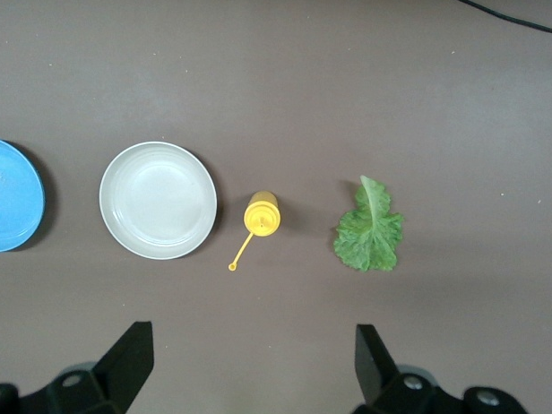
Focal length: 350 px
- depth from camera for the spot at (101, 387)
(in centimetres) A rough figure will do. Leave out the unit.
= 11
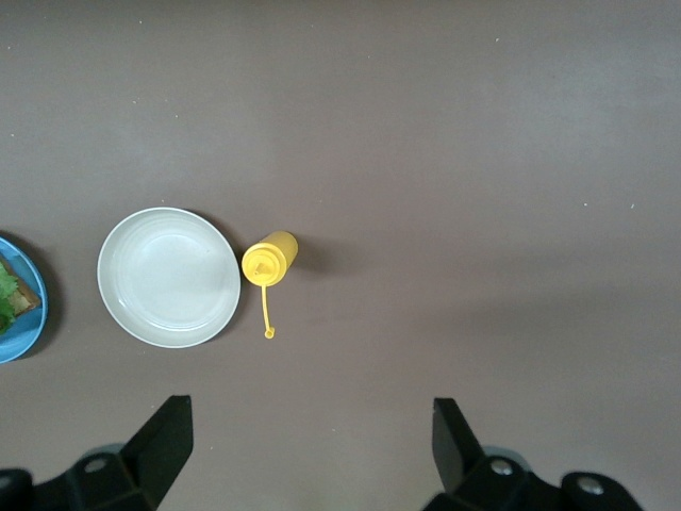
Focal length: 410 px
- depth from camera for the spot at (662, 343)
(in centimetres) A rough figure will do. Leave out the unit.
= 59
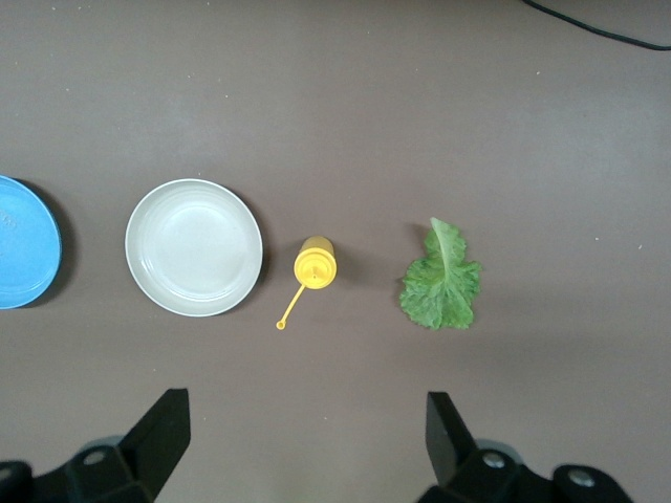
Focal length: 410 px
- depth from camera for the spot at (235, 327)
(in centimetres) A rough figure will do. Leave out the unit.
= 62
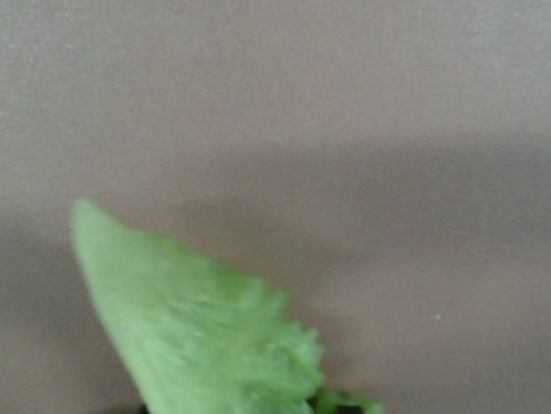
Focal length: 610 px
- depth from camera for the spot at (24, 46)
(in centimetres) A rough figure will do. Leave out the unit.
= 14
